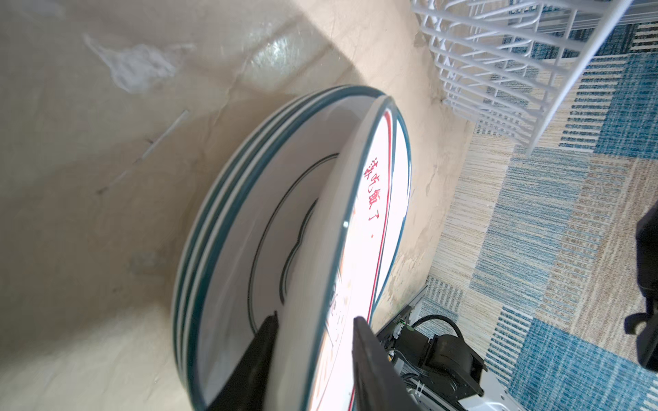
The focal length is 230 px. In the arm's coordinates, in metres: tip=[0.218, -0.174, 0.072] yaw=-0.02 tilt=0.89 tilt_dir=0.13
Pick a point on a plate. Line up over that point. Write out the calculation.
Plate: at (305, 386)
Going straight down, the gripper lands at: (239, 271)
Gap right in the image ≈ -0.024 m (measured parallel to the ground, though from here the point appears right of the landing spot)
Gap up in the image ≈ 0.014 m (measured parallel to the ground, though from here the point appears below the landing spot)
Image right, in the arm's axes = (cos(yaw), sin(yaw)) = (cos(-0.02), sin(-0.02)) = (1.000, -0.020)
Image up, in the arm's axes = (-sin(yaw), cos(yaw)) = (0.020, 1.000)
Move = gap right × image right + gap up × image up = -0.024 × (1.000, -0.020) + 0.014 × (0.020, 1.000) = (-0.024, 0.014) m
New position = tip + move = (0.218, -0.174) + (-0.024, 0.014) = (0.194, -0.160) m
Distance to move = √((-0.024)² + 0.014²) = 0.028 m
Lined up before moving (within 0.02 m)? 0.028 ≥ 0.02, so no
